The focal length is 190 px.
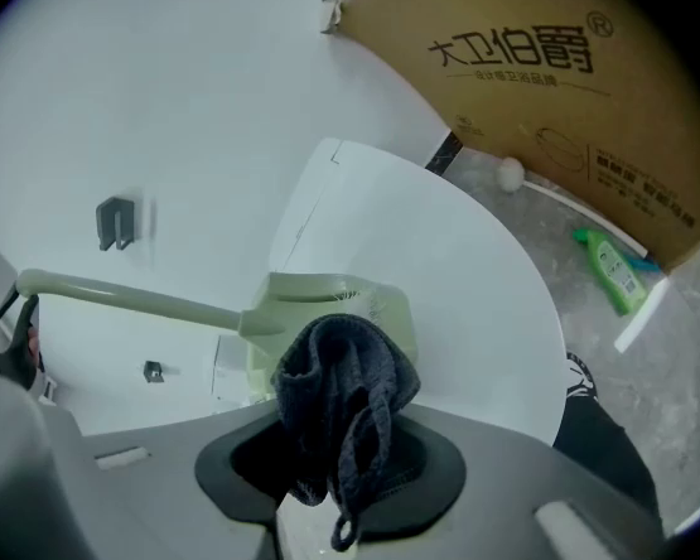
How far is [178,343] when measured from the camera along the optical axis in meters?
0.840

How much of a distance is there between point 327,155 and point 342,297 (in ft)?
1.281

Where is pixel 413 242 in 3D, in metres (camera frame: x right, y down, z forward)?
(0.060, -0.036, 0.177)

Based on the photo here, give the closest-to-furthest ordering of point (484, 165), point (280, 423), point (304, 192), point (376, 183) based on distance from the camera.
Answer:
point (280, 423) → point (376, 183) → point (304, 192) → point (484, 165)

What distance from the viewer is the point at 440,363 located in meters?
0.130

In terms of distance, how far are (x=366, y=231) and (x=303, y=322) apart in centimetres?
14.5

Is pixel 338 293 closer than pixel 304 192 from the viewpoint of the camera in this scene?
Yes

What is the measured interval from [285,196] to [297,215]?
21.9cm

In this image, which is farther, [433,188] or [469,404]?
[433,188]

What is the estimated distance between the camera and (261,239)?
682 mm

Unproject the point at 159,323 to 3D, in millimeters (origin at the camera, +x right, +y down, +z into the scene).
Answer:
(-1015, 209, 708)

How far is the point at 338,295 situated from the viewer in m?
0.148

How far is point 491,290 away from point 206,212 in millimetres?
764

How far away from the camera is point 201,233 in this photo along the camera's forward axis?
1.879 ft

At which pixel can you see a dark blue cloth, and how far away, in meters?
(344, 370), 0.085 meters

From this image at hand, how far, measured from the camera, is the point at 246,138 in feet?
1.485

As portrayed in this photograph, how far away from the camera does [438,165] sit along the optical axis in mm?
711

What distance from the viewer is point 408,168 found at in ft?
0.648
